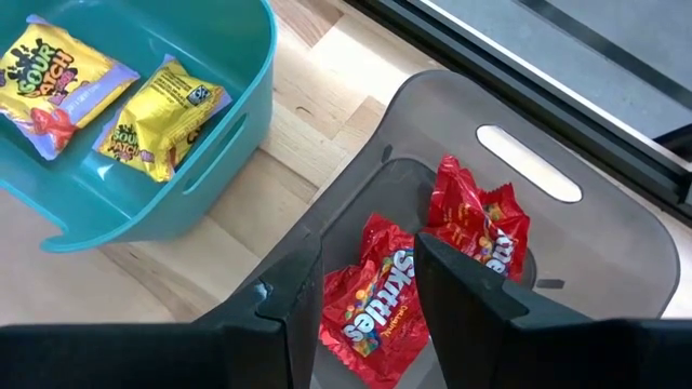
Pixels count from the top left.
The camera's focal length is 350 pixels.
- Let me know the depth of the grey bin seen at (x=562, y=231). Give it in inches.
- 7.5 inches.
- closest to cam between pixel (x=187, y=251) and pixel (x=377, y=31)?
- Pixel (x=187, y=251).
- Checking: how far is pixel (x=583, y=269) from my camera right now (inches)?
- 7.6 inches.
- Depth of pixel (x=216, y=284) from the viewer (inches)?
- 8.2 inches.
- what depth is pixel (x=422, y=84) at
Give it in inches.
- 6.3 inches.
- Out of pixel (x=378, y=302) and pixel (x=233, y=183), which one is the farther away?
- Pixel (x=233, y=183).
